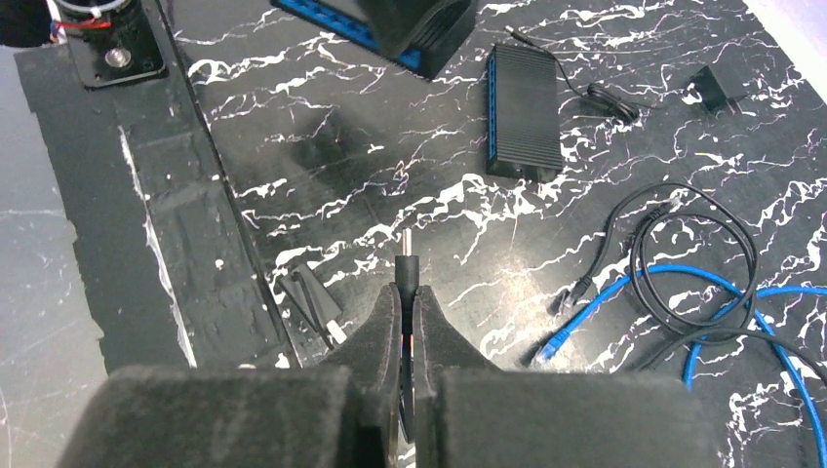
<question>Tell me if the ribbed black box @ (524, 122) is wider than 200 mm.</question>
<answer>No</answer>
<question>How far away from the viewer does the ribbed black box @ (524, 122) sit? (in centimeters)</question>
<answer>40.6 cm</answer>
